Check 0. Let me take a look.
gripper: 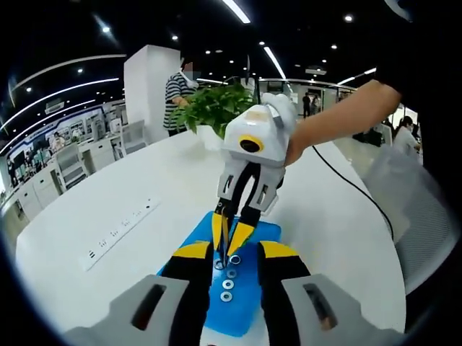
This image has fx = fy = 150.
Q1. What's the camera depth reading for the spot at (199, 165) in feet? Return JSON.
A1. {"answer_ft": 1.8}

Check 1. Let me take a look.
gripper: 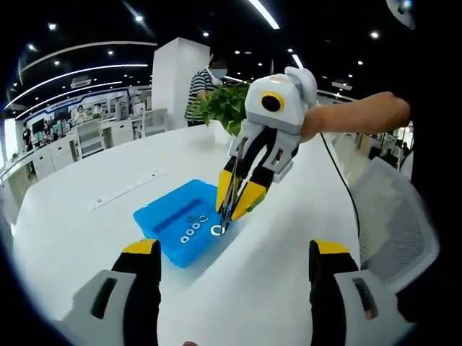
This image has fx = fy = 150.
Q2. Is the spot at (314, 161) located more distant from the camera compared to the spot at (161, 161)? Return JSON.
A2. {"answer": true}

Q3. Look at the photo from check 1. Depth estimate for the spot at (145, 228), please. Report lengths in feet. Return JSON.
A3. {"answer_ft": 0.6}

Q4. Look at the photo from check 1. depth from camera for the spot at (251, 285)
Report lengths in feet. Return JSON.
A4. {"answer_ft": 0.6}

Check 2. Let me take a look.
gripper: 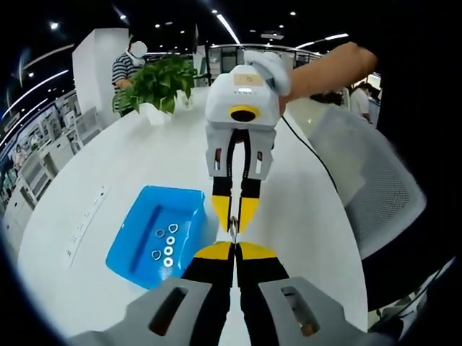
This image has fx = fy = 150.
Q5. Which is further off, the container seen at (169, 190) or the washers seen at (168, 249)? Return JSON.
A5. {"answer": "container"}

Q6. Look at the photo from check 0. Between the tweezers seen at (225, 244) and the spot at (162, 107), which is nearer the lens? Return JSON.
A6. {"answer": "tweezers seen at (225, 244)"}

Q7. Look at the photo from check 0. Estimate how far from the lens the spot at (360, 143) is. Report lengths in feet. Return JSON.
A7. {"answer_ft": 11.5}

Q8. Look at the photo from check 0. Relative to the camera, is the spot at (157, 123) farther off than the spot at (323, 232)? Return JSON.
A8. {"answer": true}

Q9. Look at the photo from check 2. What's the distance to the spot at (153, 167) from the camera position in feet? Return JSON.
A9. {"answer_ft": 1.3}

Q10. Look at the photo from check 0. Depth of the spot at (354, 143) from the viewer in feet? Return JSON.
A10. {"answer_ft": 11.6}

